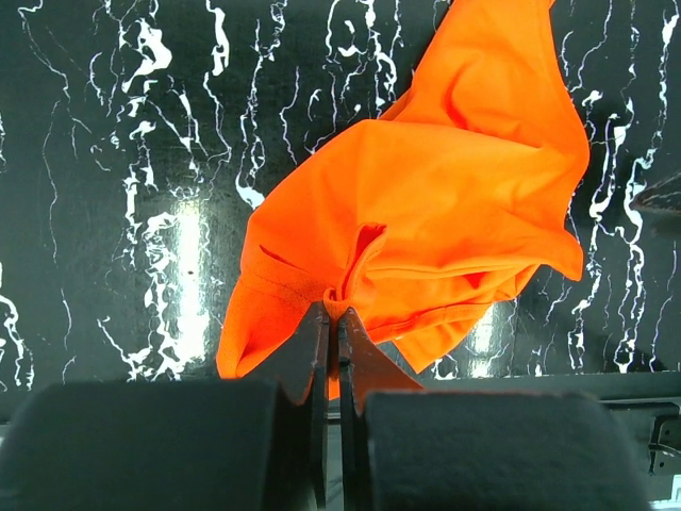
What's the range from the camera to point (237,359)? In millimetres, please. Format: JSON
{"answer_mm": 175}
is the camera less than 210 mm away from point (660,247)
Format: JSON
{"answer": false}
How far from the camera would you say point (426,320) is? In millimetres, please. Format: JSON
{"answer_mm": 375}
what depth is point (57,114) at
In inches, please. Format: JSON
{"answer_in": 13.0}
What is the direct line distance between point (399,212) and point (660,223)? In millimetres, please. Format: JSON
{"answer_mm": 298}
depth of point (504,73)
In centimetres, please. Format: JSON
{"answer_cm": 35.9}
